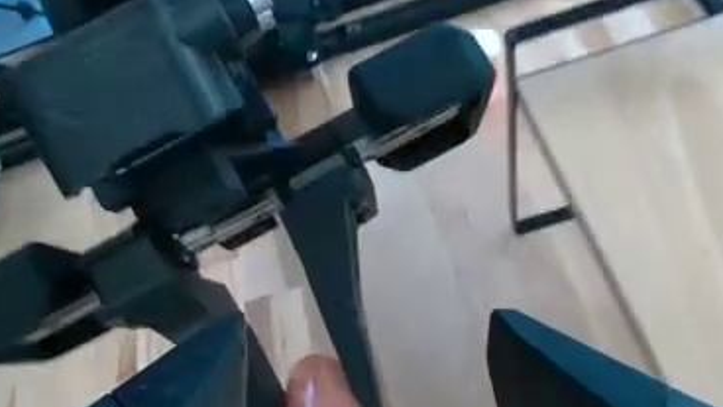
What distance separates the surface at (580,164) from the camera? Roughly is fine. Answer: 30 centimetres
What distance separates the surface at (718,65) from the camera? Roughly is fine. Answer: 31 centimetres
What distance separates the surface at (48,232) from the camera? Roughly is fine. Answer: 54 centimetres
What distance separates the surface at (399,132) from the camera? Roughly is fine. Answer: 21 centimetres
